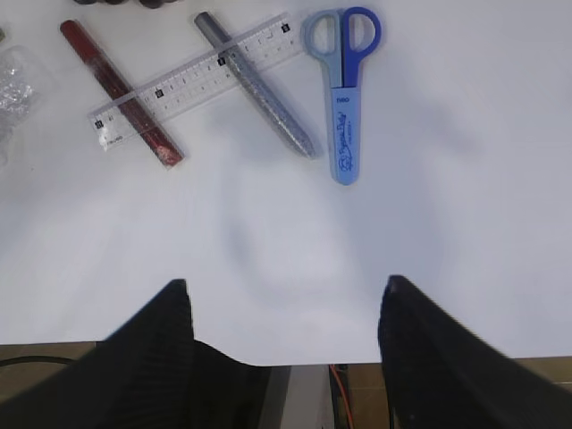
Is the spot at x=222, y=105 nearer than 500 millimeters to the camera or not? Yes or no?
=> yes
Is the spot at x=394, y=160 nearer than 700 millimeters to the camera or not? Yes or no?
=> yes
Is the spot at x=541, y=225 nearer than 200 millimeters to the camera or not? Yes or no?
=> no
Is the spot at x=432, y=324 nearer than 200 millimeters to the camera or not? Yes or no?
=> yes
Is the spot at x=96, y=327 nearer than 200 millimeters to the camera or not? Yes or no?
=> no
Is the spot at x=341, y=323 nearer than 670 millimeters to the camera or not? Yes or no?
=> yes
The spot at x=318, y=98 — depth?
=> Its depth is about 319 millimeters.
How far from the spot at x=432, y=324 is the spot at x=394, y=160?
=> I get 237 millimeters.
